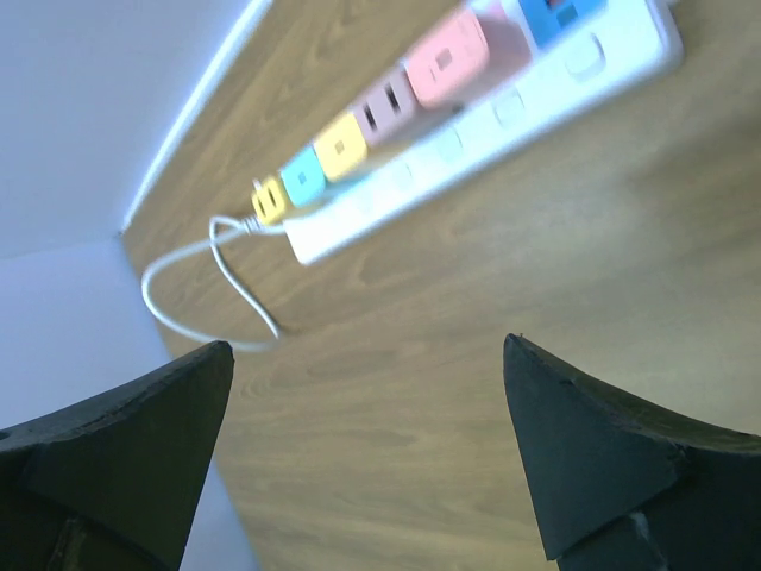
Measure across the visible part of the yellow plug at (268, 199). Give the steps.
Real size: about 3.0 cm
Endpoints: (261, 184), (280, 221)
Size in pixels = sqrt((280 - 261)^2 + (221 - 184)^2) = 42 px
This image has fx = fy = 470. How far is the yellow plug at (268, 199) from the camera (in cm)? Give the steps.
Depth = focal length * real size / size in pixels = 470 * 3.0 / 42 = 33.6 cm
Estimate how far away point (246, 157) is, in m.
0.479
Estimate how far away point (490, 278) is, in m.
0.316
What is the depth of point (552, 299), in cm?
28.9
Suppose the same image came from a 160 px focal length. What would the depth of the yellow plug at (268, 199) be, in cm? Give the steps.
Depth = focal length * real size / size in pixels = 160 * 3.0 / 42 = 11.4 cm
